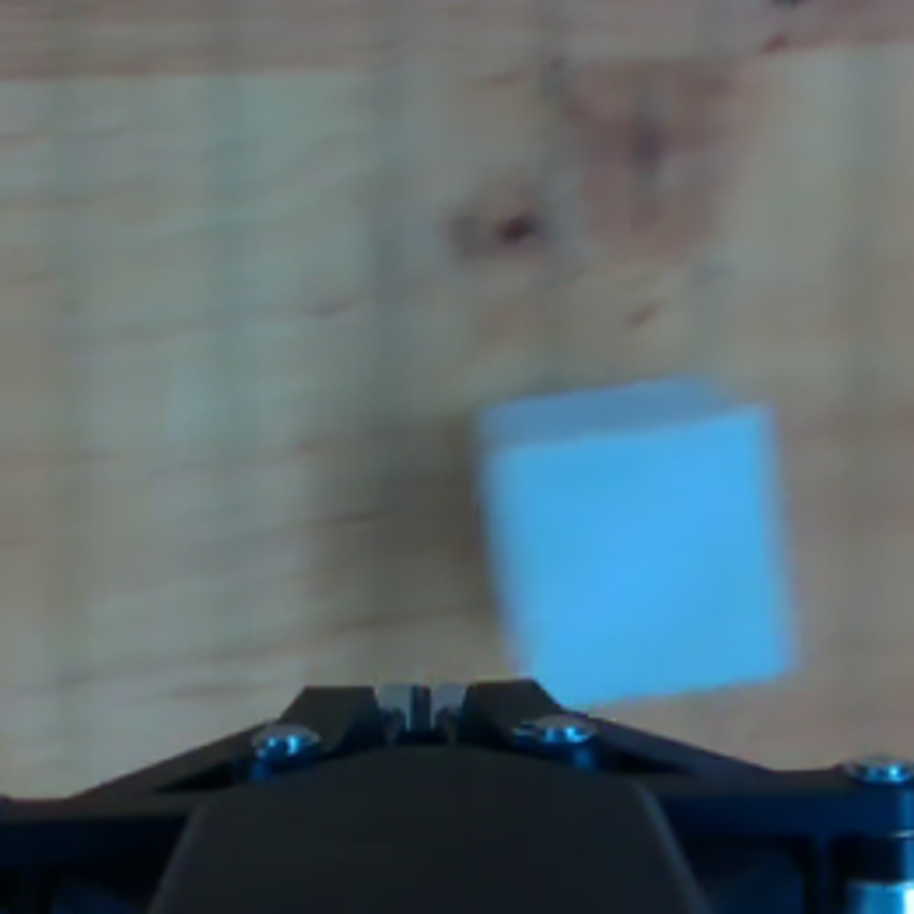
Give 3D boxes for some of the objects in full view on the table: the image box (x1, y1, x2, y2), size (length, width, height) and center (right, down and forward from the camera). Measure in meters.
1. light blue cube: [480, 378, 795, 707]; [0.063, 0.062, 0.061]; [0.037, 0.015, 0.376] m

